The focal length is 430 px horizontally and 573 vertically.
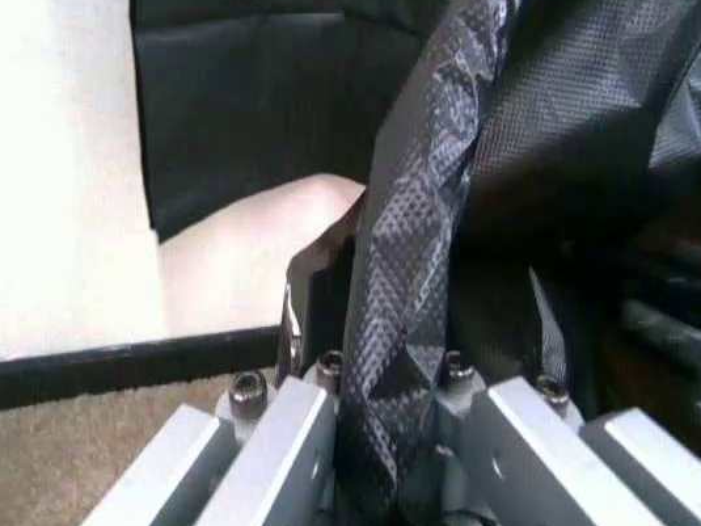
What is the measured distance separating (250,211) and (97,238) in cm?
13.5

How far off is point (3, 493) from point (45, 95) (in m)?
0.279

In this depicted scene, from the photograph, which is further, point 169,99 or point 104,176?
point 104,176

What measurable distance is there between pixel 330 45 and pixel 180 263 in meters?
0.211

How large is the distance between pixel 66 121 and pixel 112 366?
0.695ft

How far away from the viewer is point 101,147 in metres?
0.321

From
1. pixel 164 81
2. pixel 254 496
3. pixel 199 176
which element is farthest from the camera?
pixel 199 176

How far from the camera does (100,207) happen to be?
1.134 feet

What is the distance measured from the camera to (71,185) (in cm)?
32.5

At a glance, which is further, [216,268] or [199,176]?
[216,268]

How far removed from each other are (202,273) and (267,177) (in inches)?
4.71

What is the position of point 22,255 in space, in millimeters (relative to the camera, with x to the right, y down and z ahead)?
(-273, -5, 339)

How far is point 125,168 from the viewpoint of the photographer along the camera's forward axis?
1.106ft

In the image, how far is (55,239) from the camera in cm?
34.3

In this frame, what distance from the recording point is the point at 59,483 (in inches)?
15.21

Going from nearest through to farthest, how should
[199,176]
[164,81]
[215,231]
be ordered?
[164,81] < [199,176] < [215,231]

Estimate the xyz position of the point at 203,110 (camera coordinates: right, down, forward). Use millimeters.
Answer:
(-101, -78, 286)

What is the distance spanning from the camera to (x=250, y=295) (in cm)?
46.5

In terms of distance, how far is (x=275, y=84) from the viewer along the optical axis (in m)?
0.319

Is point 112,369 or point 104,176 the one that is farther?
point 112,369

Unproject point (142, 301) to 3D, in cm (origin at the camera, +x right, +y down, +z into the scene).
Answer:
(-20.7, 2.8, 41.1)

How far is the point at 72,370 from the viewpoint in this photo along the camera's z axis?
1.360 feet

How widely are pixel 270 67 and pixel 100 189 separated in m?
0.162
